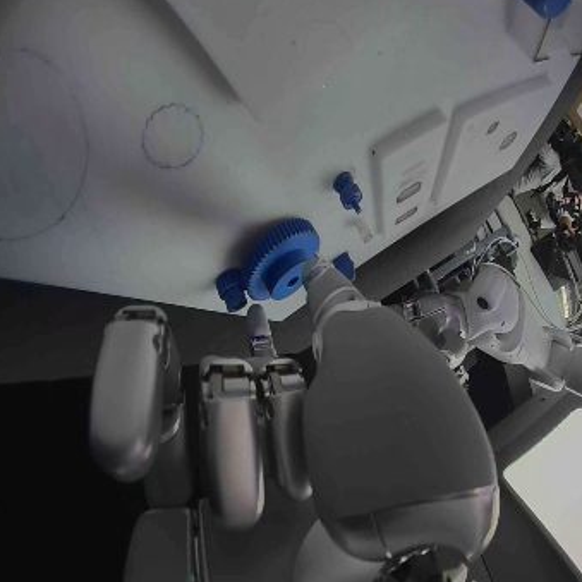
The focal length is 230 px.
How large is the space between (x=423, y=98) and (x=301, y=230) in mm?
100

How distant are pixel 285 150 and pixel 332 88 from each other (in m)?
0.032

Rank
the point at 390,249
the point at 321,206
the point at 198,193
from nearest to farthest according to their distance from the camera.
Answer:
the point at 198,193
the point at 321,206
the point at 390,249

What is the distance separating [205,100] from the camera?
0.233ft

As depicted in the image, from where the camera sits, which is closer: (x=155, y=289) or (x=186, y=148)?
(x=186, y=148)

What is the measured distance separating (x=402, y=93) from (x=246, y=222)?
0.338 ft

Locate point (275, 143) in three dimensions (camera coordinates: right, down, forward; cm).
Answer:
(-0.8, -5.5, 10.1)

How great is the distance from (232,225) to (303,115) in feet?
0.204

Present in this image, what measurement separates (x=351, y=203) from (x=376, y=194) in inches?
1.69

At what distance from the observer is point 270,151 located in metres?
0.103

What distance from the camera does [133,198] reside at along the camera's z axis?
84mm

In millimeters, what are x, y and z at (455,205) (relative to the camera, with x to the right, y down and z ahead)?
(229, -107, 271)

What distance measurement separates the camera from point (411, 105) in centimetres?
10.6

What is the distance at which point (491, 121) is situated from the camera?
117mm

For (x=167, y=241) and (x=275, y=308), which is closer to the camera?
(x=167, y=241)

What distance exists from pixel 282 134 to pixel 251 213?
0.044 metres

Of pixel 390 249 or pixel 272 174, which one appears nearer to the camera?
pixel 272 174

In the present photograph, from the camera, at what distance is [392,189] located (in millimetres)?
157

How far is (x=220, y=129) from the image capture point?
8.3 cm

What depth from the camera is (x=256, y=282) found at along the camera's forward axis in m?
0.162

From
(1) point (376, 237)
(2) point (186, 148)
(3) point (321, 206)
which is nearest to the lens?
(2) point (186, 148)

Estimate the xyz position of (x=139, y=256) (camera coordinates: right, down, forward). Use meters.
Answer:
(-0.080, -0.017, 0.109)

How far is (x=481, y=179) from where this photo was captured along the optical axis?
0.680ft
